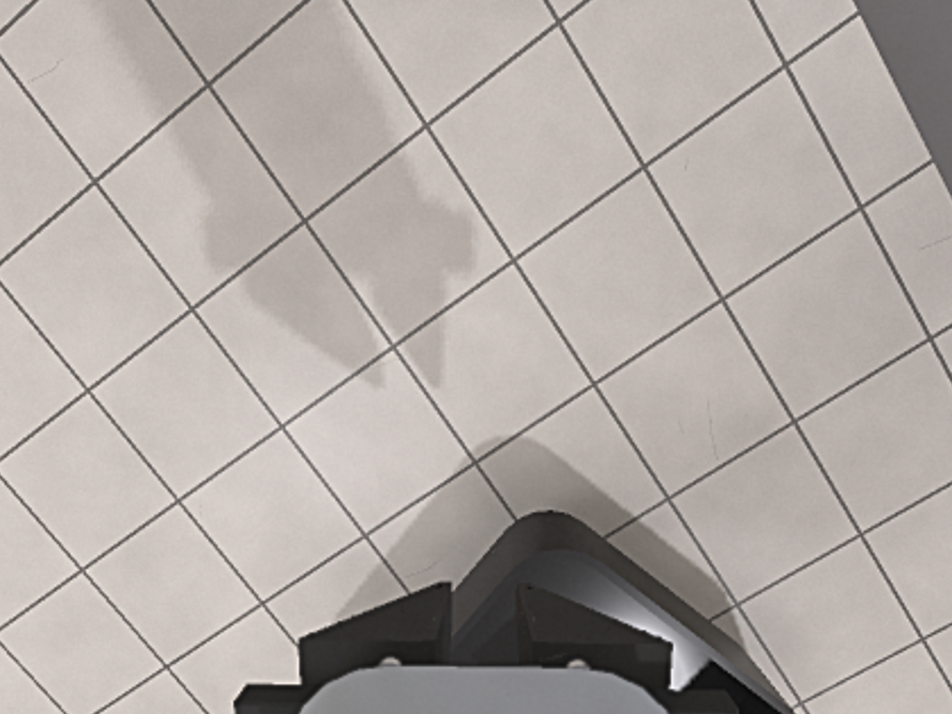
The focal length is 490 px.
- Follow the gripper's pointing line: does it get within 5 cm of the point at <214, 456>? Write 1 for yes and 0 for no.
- 0
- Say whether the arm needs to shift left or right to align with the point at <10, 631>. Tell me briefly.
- Left, I think.
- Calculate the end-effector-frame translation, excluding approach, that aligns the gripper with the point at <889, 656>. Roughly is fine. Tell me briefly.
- 18 cm right and 6 cm down, then it's aligned.
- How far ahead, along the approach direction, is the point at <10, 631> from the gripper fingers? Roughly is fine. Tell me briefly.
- 8 cm ahead.
